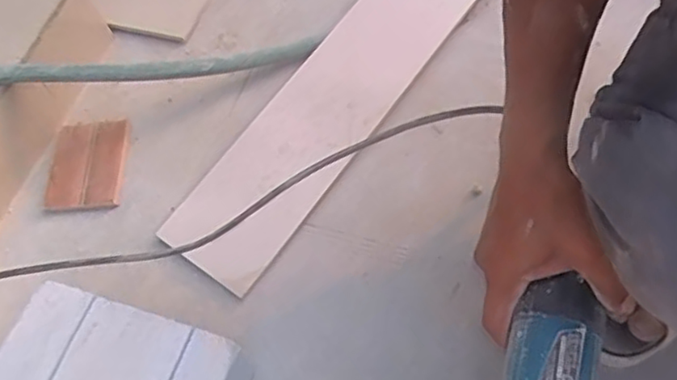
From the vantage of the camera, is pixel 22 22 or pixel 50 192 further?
pixel 22 22

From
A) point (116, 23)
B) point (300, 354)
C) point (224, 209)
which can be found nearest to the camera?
point (300, 354)

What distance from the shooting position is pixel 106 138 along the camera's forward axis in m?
0.694

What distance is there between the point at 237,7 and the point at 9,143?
1.096 feet

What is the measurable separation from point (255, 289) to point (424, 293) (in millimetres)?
160

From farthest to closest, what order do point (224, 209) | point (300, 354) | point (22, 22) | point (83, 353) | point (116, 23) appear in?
1. point (22, 22)
2. point (116, 23)
3. point (224, 209)
4. point (300, 354)
5. point (83, 353)

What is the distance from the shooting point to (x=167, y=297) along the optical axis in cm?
59.3

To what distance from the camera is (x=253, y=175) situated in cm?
65.2

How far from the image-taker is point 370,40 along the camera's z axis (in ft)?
2.367

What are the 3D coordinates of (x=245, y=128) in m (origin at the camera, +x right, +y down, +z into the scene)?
(-0.100, -0.066, 0.675)

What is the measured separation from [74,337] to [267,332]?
0.535 feet

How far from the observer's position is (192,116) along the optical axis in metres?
0.692

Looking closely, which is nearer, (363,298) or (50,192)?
(363,298)

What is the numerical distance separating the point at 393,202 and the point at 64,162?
0.360 m

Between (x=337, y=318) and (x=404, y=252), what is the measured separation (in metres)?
0.091

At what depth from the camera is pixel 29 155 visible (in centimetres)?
67.1

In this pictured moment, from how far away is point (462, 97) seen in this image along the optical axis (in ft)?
2.375

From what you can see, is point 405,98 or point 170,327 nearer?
point 170,327

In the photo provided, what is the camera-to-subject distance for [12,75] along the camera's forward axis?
618mm

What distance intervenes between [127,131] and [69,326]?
0.246 meters

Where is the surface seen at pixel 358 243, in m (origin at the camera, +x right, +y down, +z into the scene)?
(0.020, 0.053, 0.620)

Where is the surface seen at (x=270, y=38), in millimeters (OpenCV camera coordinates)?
(-92, -205, 849)

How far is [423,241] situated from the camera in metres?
0.615
